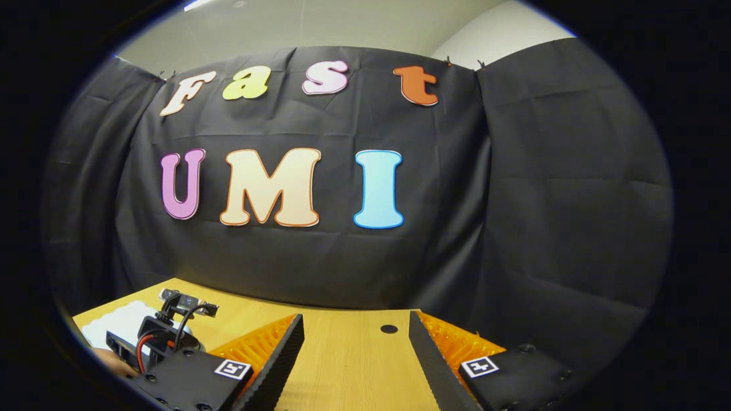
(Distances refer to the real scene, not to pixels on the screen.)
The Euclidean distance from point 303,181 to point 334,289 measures 0.45 m.
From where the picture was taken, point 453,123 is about 0.79 m away.
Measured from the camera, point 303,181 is 0.71 m away.
